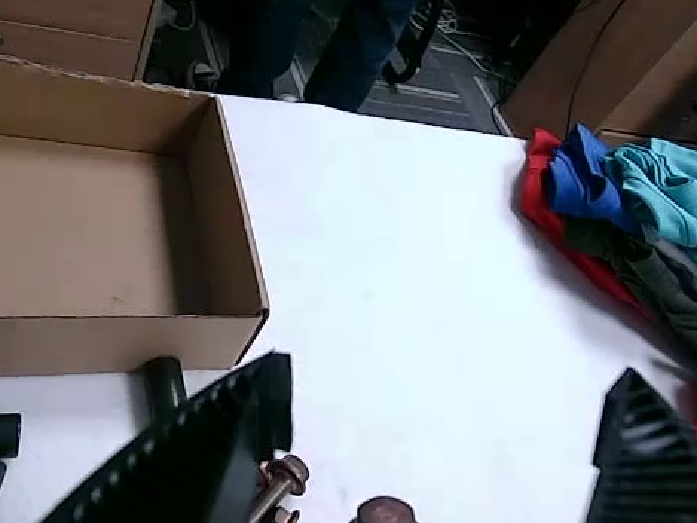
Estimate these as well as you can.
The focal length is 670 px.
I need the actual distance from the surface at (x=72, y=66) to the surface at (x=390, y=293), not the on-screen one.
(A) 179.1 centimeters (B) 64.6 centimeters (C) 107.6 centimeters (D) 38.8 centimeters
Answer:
C
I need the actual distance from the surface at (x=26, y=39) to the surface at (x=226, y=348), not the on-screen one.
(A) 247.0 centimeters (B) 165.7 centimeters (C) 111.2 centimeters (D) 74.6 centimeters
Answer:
C
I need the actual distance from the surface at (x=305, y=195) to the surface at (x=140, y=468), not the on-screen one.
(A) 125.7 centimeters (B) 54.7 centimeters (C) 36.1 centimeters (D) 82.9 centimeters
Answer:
C
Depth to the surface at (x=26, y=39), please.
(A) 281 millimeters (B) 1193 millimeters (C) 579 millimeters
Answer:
B
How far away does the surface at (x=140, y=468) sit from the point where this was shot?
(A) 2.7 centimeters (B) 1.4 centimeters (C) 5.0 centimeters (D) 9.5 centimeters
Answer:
D
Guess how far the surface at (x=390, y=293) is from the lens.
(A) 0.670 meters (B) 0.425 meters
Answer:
B
